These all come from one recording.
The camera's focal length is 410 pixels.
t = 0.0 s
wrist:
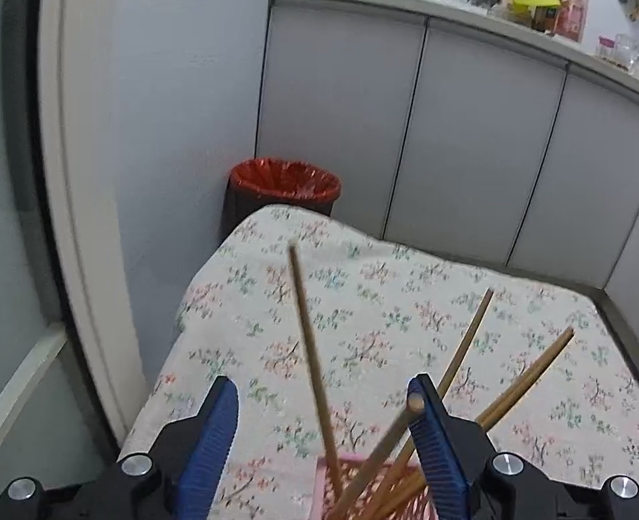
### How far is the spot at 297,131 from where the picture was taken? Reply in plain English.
Somewhere near 1.069 metres.

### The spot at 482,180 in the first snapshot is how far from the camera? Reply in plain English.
It's 1.060 metres away.

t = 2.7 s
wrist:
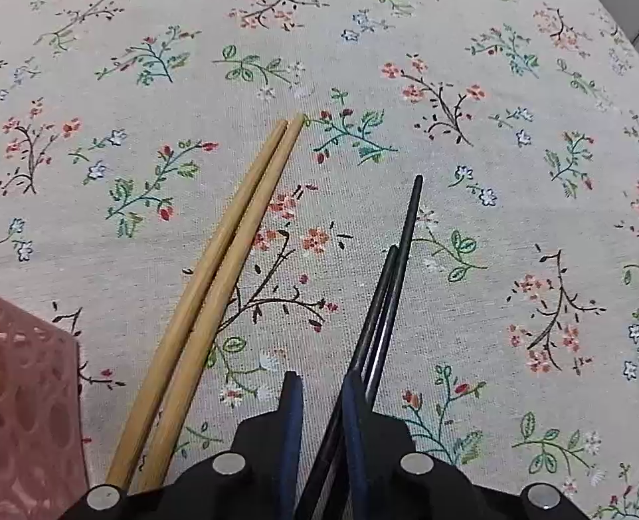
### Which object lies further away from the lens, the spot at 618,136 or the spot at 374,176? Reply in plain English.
The spot at 618,136 is the farther one.

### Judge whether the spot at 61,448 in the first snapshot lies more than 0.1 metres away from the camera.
yes

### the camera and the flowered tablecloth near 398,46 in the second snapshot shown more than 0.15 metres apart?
yes

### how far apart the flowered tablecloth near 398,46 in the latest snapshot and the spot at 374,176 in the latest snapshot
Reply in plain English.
My estimate is 0.087 metres.

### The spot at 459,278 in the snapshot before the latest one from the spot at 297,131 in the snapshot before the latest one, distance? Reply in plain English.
The distance is about 0.658 metres.

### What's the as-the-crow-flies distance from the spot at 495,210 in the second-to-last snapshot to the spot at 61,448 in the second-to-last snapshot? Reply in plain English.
The distance is about 1.143 metres.

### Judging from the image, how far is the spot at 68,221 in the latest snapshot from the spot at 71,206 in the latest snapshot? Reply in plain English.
approx 0.006 metres

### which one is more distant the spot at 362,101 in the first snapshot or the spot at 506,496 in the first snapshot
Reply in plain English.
the spot at 362,101 in the first snapshot

